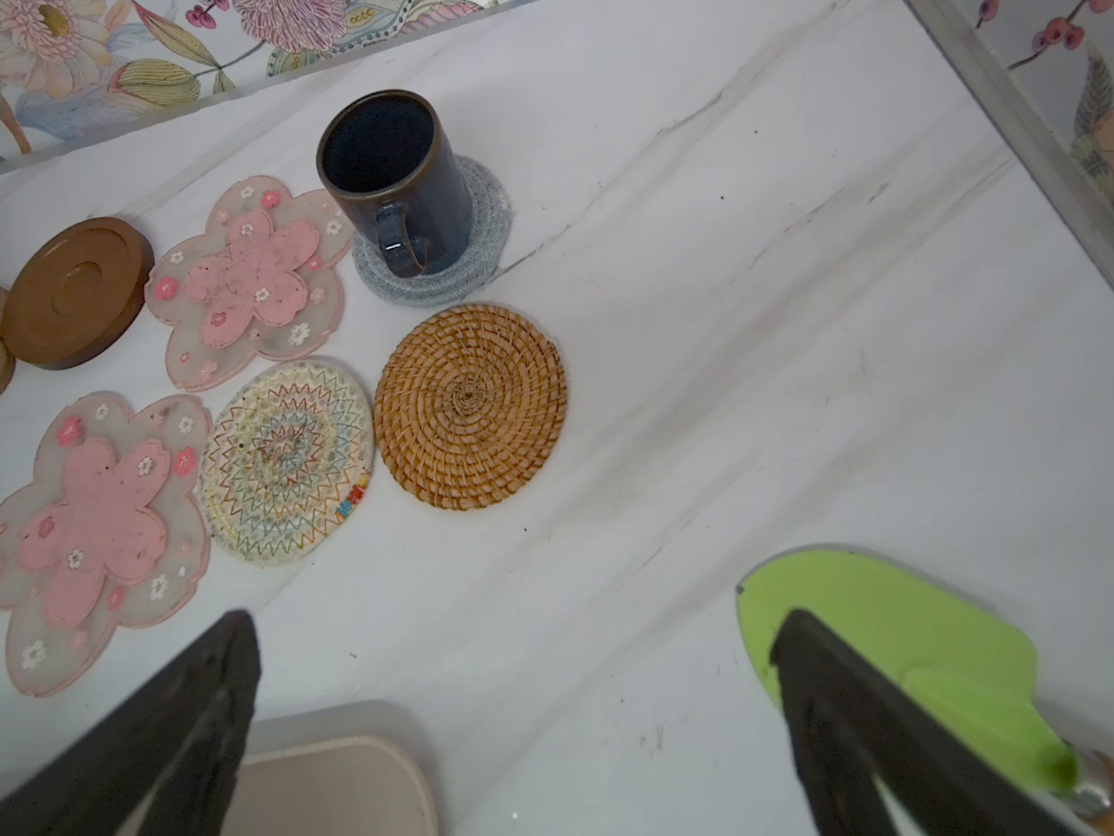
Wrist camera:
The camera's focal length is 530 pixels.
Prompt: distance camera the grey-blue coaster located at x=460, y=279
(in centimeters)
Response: 31.1 cm or so.

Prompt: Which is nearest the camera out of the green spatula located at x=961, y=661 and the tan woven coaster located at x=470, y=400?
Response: Pretty sure it's the green spatula.

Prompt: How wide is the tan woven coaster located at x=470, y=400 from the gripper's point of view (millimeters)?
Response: 105 mm, roughly.

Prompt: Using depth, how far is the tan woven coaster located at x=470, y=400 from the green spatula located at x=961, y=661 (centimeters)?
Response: Estimated: 22.5 cm.

